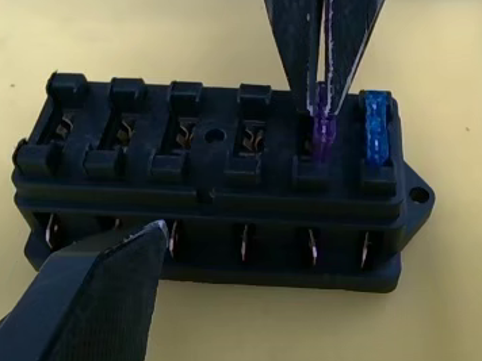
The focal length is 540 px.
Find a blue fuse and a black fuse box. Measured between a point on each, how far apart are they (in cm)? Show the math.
Blue fuse: pixel (375, 99), depth ~ 12.7 cm
Black fuse box: pixel (126, 150), depth ~ 12.8 cm
Offset across the image ~ 6.1 cm
Depth offset = 12.8 - 12.7 = 0.1 cm
Total distance = sqrt(offset across the image**2 + depth offset**2) = sqrt(6.1**2 + 0.1**2) = 6.1 cm
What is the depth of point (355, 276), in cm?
12.9
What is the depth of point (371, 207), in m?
0.12
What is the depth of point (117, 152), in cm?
12.1
